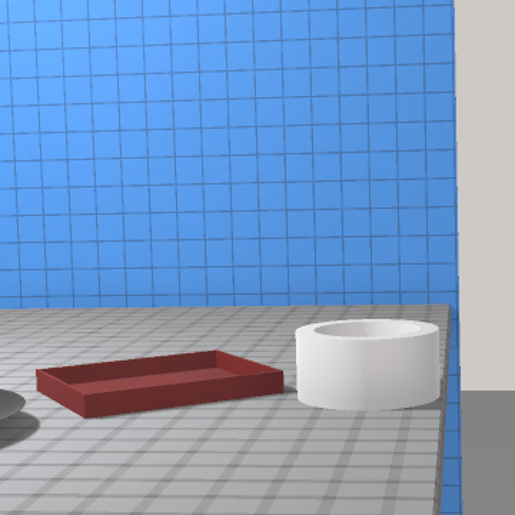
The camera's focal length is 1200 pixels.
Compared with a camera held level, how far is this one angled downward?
5 deg
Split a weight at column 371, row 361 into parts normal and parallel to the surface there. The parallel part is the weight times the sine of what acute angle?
90 deg
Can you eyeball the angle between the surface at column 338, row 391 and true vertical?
0 deg
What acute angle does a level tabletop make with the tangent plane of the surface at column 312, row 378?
90 deg
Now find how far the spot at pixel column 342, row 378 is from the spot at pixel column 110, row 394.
15.7 cm
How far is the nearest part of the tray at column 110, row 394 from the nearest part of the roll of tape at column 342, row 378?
1.2 cm
